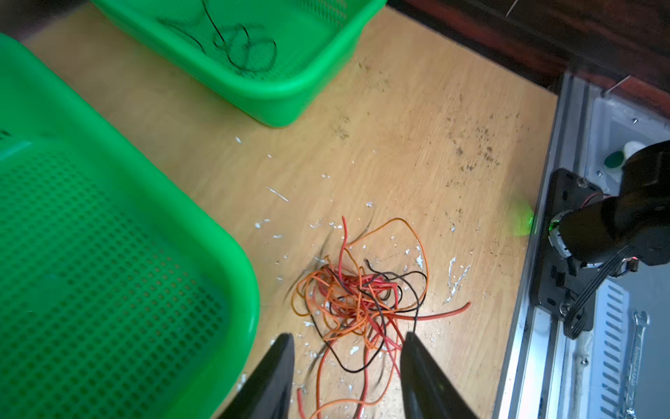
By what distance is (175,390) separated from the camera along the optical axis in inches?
7.89

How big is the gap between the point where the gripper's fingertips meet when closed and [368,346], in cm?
16.4

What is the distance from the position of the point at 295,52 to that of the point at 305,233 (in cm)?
25.7

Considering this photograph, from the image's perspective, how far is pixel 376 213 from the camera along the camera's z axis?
0.945 ft

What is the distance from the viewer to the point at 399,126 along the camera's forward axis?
0.337 metres

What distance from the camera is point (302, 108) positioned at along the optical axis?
0.292 m

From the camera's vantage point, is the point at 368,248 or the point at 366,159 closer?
the point at 368,248

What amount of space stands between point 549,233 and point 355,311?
268 mm

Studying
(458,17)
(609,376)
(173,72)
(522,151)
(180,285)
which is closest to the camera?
(180,285)

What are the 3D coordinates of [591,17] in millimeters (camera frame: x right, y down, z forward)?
(373, -275, 352)

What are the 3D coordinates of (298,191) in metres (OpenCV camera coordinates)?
(-0.054, -0.024, 0.283)

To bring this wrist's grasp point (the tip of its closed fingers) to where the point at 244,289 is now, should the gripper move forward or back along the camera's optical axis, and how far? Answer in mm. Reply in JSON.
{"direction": "forward", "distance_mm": 60}

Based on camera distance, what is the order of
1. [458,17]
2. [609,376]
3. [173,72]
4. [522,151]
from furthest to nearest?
[458,17] → [522,151] → [173,72] → [609,376]

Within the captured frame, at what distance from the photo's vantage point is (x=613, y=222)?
0.237 meters

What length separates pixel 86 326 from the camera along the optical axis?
0.205m

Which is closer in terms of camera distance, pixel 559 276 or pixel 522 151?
pixel 559 276

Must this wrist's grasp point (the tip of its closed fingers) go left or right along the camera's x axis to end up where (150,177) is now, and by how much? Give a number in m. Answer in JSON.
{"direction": "left", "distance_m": 0.135}

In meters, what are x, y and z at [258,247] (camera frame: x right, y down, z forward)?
(-0.093, 0.036, 0.255)

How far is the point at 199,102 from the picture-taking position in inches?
11.98

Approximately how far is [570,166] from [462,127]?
0.562 ft

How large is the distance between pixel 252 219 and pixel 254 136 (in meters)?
0.105

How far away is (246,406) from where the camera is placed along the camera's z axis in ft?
0.202

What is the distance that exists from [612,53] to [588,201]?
0.245 m

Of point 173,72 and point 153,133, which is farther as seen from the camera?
point 173,72

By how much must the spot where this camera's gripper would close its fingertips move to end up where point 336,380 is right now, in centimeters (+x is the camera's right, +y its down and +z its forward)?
(-0.7, 10.1, 13.1)

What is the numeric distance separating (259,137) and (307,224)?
12.5cm

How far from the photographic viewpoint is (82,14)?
0.326m
